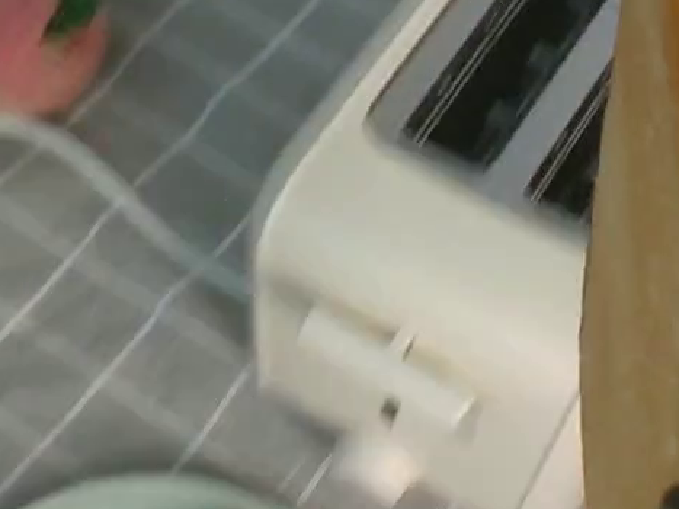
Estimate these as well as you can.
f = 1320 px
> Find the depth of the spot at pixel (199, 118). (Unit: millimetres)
605 mm
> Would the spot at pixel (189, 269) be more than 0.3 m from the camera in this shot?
yes
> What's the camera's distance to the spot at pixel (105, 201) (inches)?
22.8 in
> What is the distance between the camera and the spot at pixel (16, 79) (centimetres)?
54.5 cm
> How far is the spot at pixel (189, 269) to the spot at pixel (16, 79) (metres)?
0.108 m
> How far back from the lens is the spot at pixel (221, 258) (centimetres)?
55.9 cm
